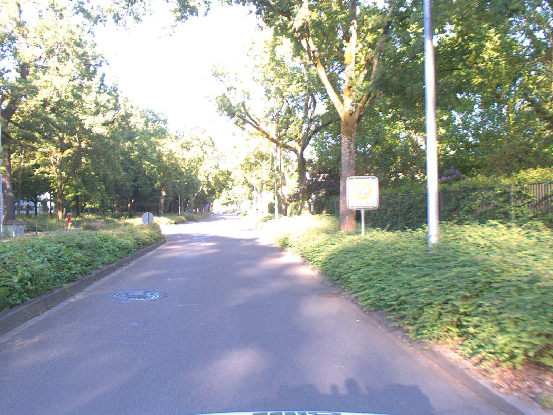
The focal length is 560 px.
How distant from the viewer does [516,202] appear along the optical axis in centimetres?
1516

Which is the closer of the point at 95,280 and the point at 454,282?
the point at 454,282

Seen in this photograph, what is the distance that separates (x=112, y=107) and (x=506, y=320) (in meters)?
41.1

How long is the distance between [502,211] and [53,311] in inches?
499

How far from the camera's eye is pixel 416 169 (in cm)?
3154

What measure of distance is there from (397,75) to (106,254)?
28.8ft

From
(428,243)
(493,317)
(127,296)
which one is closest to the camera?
(493,317)

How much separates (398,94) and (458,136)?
1817 cm

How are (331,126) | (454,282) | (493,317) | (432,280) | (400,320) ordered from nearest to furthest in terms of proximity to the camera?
(493,317)
(454,282)
(432,280)
(400,320)
(331,126)

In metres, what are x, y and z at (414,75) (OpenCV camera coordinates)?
(3.47, -3.17, 14.07)

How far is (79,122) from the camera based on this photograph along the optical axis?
129 feet

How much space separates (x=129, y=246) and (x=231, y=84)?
11.6m

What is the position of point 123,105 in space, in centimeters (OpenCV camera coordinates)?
(-1145, -724, 4147)

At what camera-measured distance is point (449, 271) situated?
6.39m

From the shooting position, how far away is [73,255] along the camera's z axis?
11046 millimetres

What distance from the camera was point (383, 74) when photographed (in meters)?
14.4

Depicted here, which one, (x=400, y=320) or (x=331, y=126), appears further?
(x=331, y=126)

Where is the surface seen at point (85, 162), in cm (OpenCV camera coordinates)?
(-1765, -398, 5116)

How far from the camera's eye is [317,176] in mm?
47303

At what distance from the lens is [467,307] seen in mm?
5770

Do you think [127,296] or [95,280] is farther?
[95,280]

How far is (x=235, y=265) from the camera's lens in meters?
15.9

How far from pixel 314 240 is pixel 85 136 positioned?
3136 cm
